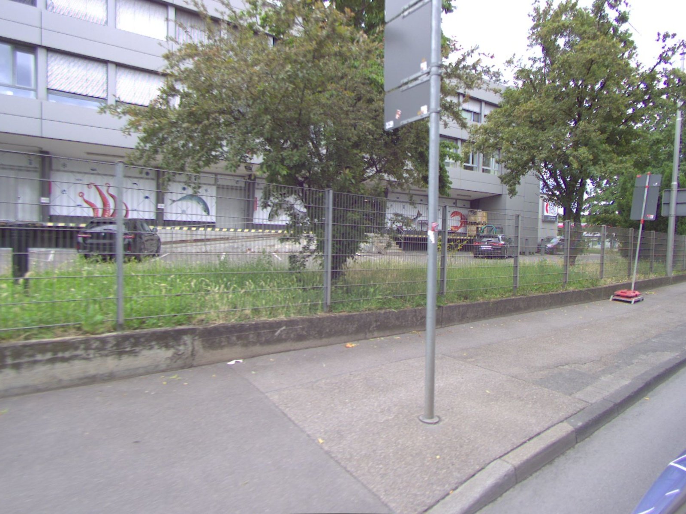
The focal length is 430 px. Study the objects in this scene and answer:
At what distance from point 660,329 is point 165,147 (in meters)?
9.00

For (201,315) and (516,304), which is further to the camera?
(516,304)

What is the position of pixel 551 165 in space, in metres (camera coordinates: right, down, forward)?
(6.89, -2.90, 14.07)

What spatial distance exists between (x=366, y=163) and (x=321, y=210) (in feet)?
3.93

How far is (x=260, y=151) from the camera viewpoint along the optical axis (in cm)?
523

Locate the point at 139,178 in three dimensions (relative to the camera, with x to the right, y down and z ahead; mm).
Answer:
(-10383, -3861, 21681)

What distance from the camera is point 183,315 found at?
180 inches

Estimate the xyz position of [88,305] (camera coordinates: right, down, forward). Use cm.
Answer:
(-234, 43, 392)

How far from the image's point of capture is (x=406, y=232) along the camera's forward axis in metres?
29.4

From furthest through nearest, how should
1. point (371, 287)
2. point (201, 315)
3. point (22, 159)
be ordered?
point (22, 159), point (371, 287), point (201, 315)

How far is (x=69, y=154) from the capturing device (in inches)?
780

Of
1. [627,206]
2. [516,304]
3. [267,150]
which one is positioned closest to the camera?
[267,150]

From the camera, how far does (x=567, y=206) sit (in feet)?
48.9

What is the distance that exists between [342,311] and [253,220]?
20361 mm

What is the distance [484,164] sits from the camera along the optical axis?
106ft

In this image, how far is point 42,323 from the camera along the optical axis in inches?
151

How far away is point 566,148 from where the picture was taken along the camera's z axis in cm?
1234

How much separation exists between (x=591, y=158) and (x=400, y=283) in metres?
9.65

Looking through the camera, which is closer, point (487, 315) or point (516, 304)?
point (487, 315)

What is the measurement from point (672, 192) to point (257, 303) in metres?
18.2

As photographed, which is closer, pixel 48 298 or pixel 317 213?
pixel 48 298

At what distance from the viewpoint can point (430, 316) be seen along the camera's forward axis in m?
6.70

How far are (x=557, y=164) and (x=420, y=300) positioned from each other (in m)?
9.87
